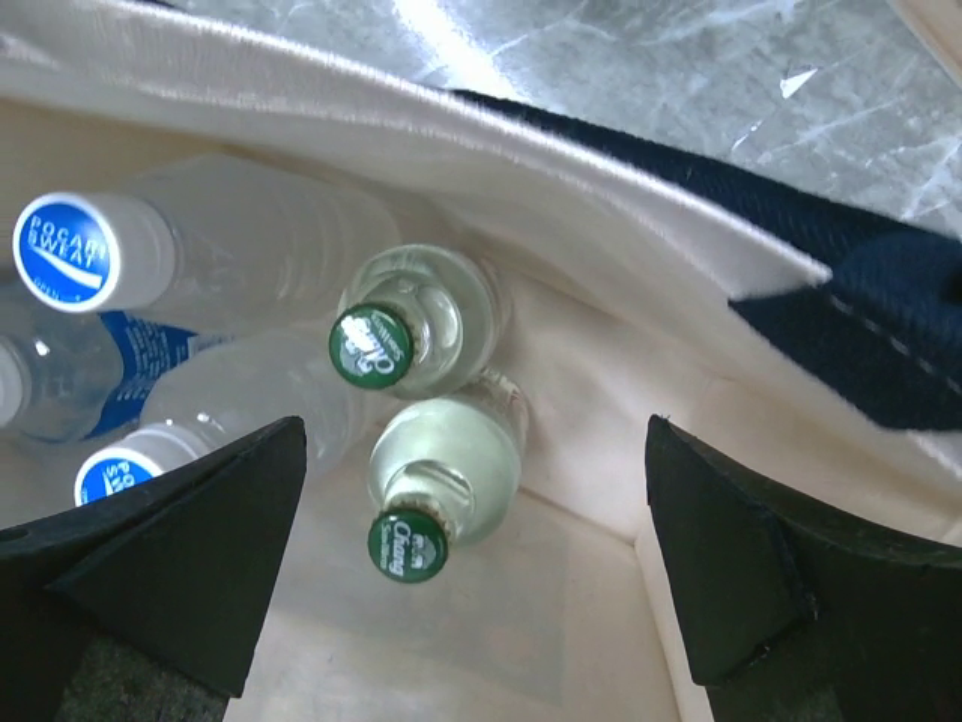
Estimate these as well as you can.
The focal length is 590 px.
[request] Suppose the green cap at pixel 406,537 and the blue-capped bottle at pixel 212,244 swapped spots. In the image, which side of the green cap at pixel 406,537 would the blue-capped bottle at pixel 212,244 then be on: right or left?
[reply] right
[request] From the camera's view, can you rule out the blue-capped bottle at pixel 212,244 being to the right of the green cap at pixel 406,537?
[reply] yes
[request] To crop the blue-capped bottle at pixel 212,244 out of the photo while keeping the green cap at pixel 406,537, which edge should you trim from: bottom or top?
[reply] top
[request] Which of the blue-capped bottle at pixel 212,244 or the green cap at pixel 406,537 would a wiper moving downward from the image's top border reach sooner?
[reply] the blue-capped bottle
